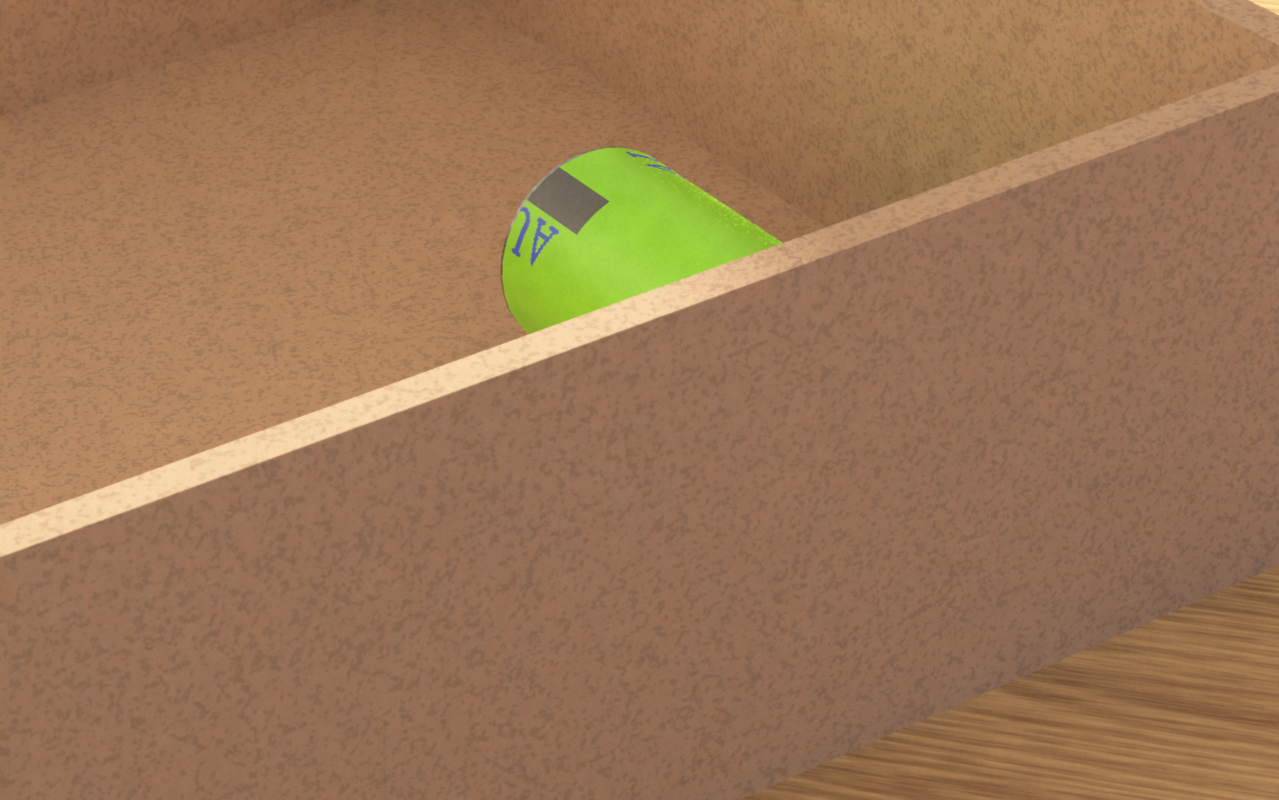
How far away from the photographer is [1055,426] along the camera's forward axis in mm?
824

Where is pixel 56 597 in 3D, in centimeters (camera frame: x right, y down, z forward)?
(-10.4, 3.5, 70.0)

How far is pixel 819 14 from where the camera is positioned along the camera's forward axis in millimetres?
995

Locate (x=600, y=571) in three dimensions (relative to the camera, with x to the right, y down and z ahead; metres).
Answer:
(-0.008, 0.034, 0.770)

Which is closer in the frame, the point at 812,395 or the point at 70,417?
the point at 812,395

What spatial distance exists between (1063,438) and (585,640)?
120 mm

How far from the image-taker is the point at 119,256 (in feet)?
3.390

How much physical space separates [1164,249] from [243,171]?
33.4cm

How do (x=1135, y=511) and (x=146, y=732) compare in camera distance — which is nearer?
(x=146, y=732)

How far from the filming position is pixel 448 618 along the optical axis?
2.470 feet

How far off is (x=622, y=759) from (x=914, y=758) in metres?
0.070

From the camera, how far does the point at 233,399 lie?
3.168 feet

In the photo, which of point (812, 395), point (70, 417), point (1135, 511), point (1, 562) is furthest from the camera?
point (70, 417)

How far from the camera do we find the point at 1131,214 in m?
0.811

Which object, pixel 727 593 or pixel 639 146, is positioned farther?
pixel 639 146

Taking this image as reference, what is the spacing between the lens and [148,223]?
104.8cm

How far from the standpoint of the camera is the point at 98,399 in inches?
38.15

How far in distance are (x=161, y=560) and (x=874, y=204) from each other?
33.6 centimetres

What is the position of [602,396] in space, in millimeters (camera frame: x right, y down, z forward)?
(-7, -1, 751)

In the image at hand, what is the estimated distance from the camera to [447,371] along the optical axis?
0.738 m

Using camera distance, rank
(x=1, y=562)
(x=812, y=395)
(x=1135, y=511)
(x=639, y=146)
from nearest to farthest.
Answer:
(x=1, y=562), (x=812, y=395), (x=1135, y=511), (x=639, y=146)

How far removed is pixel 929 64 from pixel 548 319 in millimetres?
113

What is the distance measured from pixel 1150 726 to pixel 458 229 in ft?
0.922
